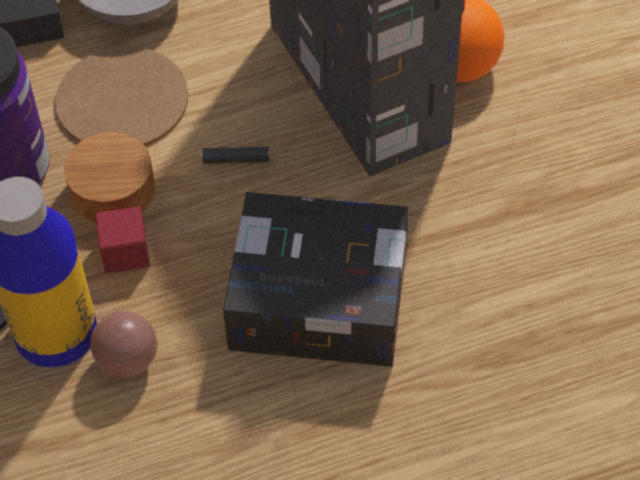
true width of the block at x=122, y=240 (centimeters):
2.8
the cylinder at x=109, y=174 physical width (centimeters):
5.5
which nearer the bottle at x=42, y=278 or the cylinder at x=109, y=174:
bottle
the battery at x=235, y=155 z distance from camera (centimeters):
98.9
